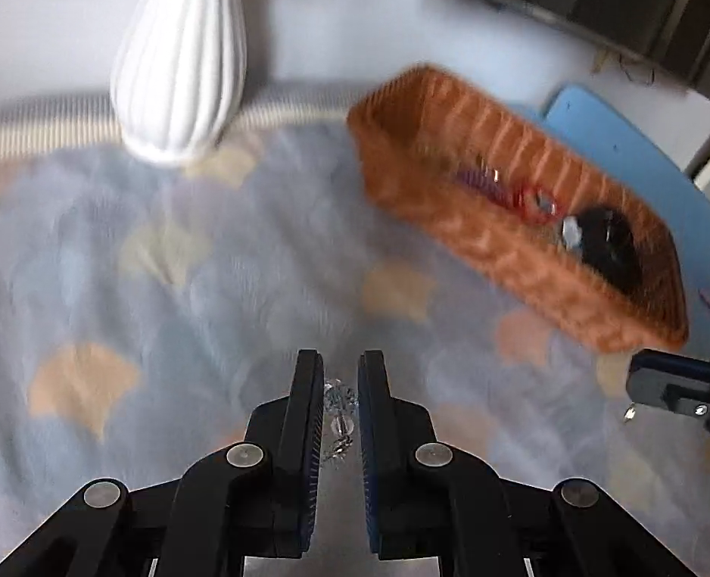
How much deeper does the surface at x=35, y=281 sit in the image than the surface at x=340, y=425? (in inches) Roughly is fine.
4
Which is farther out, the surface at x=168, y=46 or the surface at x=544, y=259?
surface at x=544, y=259
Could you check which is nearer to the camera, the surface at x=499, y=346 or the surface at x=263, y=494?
surface at x=263, y=494
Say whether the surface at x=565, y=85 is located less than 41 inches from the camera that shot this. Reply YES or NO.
YES
